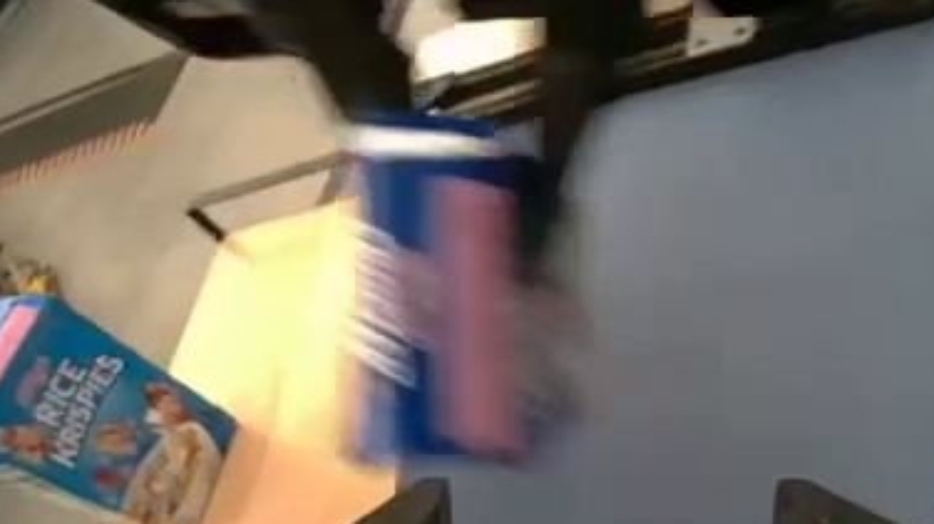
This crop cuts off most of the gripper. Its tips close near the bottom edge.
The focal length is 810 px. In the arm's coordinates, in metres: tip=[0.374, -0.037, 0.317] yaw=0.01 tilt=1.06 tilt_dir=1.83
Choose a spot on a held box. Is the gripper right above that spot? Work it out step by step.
Held box: at (448, 291)
Spot straight below the gripper: below the image
Error right in the image: about -0.043 m
Error up in the image: about 0.075 m
Image right, in the arm's axes = (cos(yaw), sin(yaw)) = (cos(0.01), sin(0.01)) = (1.000, 0.010)
Image up, in the arm's axes = (-sin(yaw), cos(yaw)) = (-0.010, 1.000)
Move = error right * image right + error up * image up = -0.043 * (1.000, 0.010) + 0.075 * (-0.010, 1.000) = (-0.044, 0.075) m
Target = tip + move = (0.374, -0.037) + (-0.044, 0.075) = (0.330, 0.038) m
Distance to move = sqrt((-0.044)^2 + 0.075^2) = 0.087 m
Lined up (within 0.02 m)? 0.087 >= 0.02, so no
